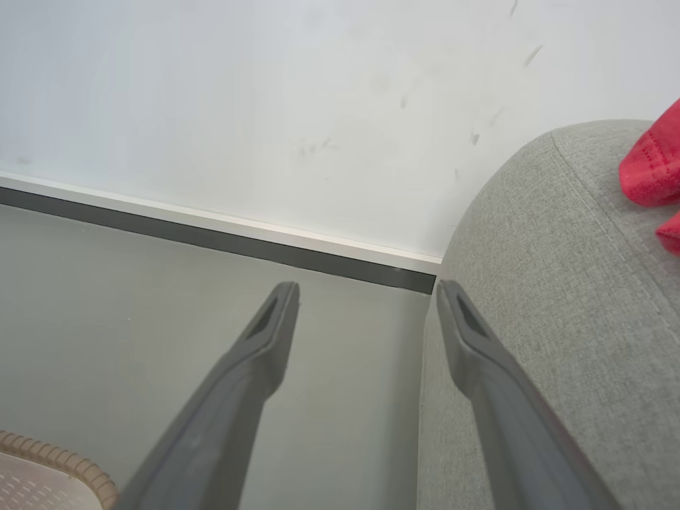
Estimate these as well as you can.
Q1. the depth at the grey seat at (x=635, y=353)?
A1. 9.2 centimetres

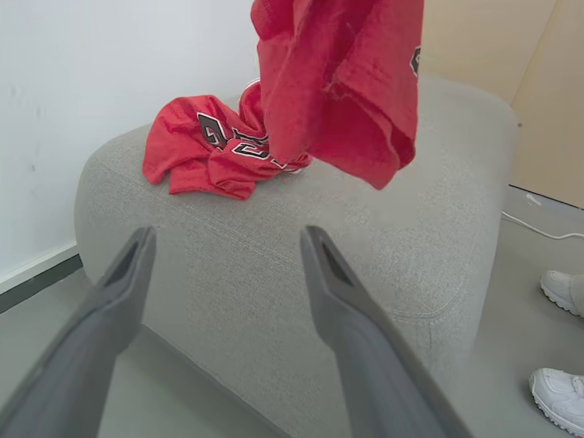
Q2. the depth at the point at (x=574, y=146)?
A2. 140.8 centimetres

